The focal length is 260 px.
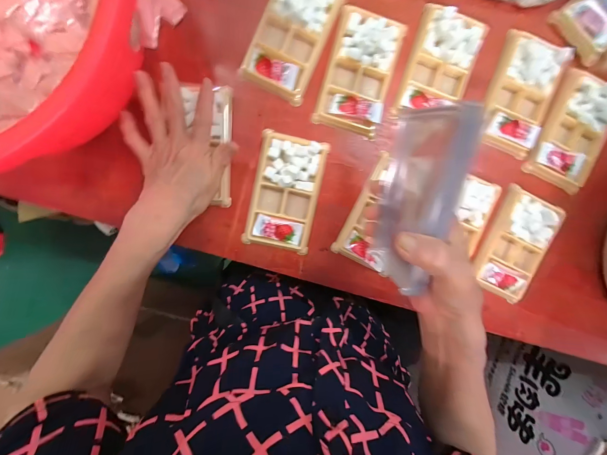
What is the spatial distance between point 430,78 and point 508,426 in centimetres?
80.4

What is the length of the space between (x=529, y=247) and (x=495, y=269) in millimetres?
56

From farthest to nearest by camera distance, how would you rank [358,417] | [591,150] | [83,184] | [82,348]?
1. [591,150]
2. [83,184]
3. [82,348]
4. [358,417]

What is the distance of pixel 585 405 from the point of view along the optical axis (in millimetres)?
498

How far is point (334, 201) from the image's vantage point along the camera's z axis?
0.33 m

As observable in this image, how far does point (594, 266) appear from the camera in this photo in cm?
35.7

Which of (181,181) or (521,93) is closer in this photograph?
(181,181)

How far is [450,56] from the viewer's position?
0.32m

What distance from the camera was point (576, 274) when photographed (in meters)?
0.36

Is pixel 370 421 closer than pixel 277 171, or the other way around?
pixel 370 421

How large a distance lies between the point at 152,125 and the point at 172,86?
0.04m

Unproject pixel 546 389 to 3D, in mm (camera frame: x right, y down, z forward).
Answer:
(533, 356, 572)

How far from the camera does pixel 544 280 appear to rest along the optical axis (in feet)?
1.16

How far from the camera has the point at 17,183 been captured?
317 millimetres

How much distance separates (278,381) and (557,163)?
419 millimetres

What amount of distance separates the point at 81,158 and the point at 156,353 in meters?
0.42

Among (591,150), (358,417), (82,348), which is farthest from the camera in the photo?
(591,150)

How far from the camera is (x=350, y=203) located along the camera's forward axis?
0.33 m

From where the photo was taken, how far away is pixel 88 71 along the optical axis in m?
0.18

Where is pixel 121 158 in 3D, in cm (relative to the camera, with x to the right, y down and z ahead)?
(-20.6, -7.8, 29.3)

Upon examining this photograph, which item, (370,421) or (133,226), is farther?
(133,226)

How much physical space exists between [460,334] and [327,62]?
1.036 feet

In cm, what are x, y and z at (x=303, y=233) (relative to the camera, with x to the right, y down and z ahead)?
(0.0, 0.8, 31.9)
